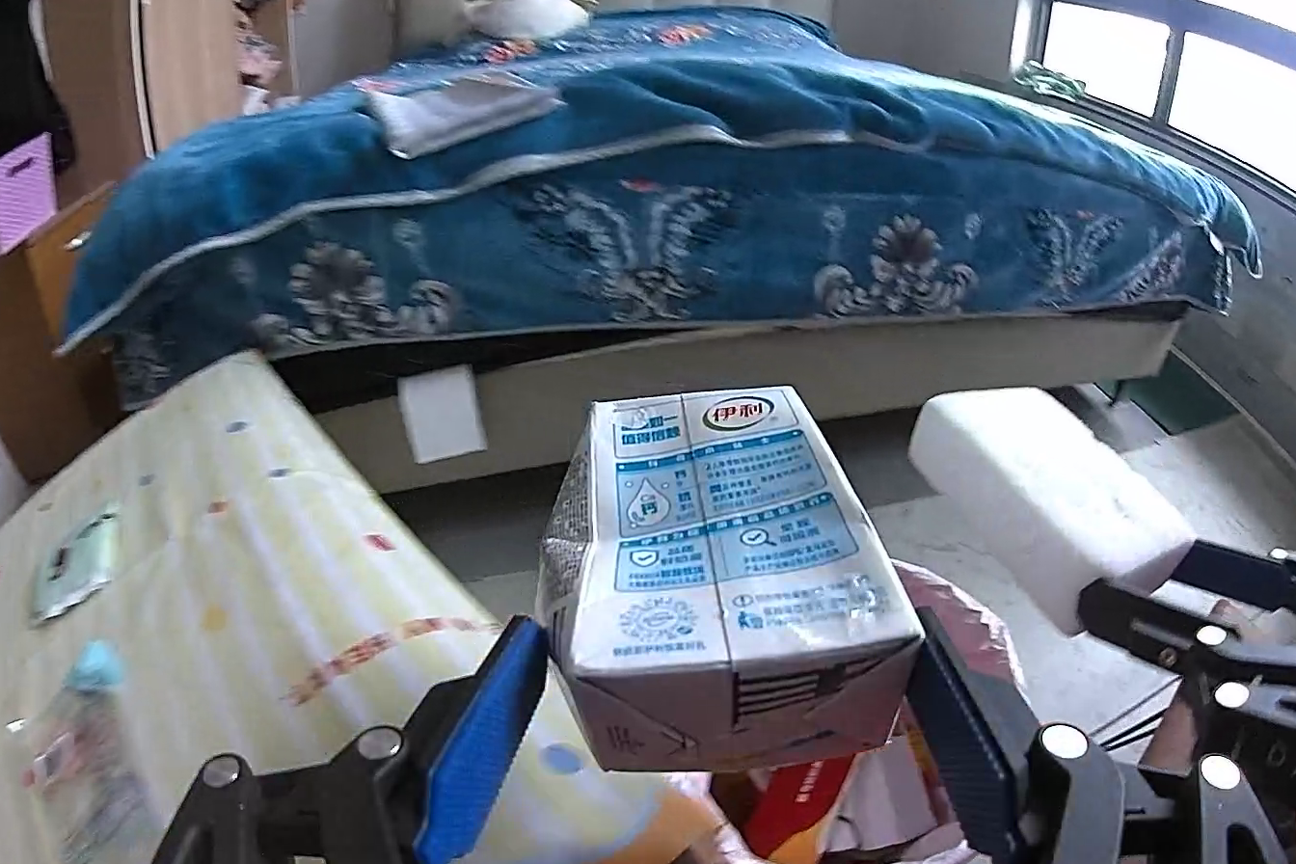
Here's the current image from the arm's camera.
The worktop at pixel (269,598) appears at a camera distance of 207 mm.
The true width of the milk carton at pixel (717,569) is 77 mm.
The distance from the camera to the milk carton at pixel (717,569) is 122 mm.
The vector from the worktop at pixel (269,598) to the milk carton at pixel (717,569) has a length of 223 mm.
